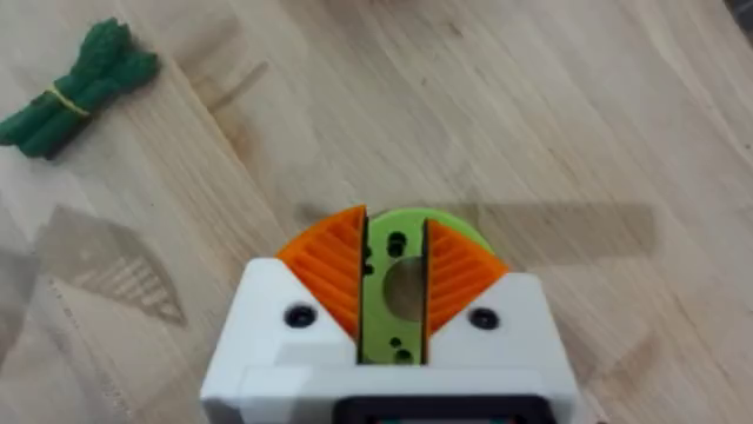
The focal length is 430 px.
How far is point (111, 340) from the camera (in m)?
0.254
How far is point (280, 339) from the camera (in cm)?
12.7
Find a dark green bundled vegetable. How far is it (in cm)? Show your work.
Location: (72, 86)
Edge pixels: (22, 152), (133, 41)
Size in the image = √((133 - 22)² + (152 - 41)²) = 157 px
Physical size ≈ 9.1 cm
Depth = focal length × physical size / size in the image = 430 × 9.1 / 157 = 24.9 cm
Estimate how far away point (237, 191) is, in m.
0.257
